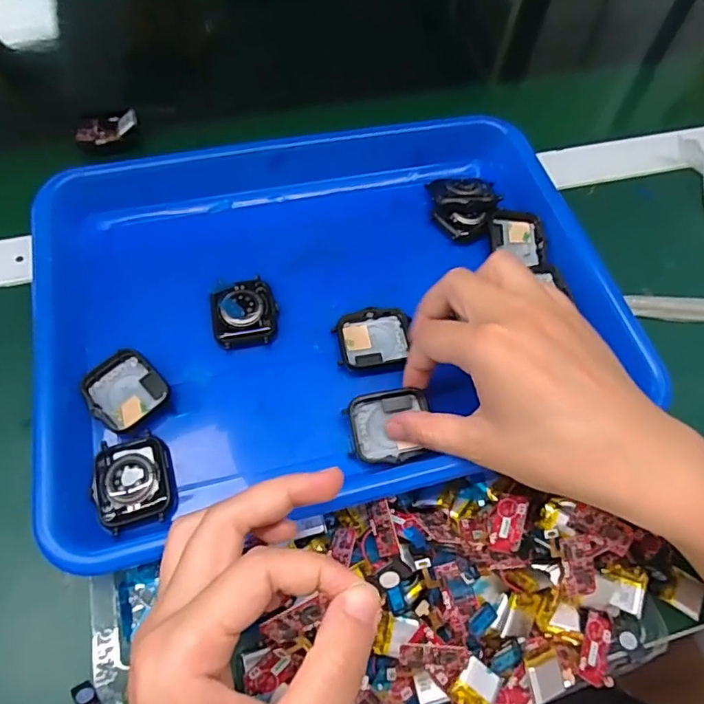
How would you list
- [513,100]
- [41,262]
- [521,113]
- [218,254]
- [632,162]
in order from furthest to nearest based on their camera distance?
[513,100], [521,113], [632,162], [218,254], [41,262]

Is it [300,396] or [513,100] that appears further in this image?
[513,100]

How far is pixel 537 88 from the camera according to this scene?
1.618 meters

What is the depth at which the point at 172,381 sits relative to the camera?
292 mm

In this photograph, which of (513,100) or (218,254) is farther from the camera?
(513,100)

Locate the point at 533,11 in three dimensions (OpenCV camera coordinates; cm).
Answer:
(52.5, -98.7, 155.2)

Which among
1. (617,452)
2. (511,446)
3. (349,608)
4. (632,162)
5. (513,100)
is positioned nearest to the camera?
(349,608)

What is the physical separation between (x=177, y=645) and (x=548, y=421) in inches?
6.22

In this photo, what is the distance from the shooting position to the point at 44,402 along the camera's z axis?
0.871 ft

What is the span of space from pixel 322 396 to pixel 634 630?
0.194m

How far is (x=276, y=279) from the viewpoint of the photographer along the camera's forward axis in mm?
332

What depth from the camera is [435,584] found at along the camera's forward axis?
0.242 metres

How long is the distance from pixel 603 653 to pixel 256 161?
0.344 m

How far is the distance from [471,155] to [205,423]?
26.9 centimetres

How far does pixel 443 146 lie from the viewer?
1.277 ft

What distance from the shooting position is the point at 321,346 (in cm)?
31.4

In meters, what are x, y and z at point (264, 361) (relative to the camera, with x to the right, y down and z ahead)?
(-0.050, 0.005, 0.308)

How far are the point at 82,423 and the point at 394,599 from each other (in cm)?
17.8

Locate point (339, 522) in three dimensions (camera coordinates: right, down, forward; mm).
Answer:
(-6, 85, 269)

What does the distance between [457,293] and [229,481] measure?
6.03 inches

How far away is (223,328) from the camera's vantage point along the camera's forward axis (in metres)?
0.308

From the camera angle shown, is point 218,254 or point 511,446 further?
point 218,254

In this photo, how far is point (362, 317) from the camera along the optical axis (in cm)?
31.7
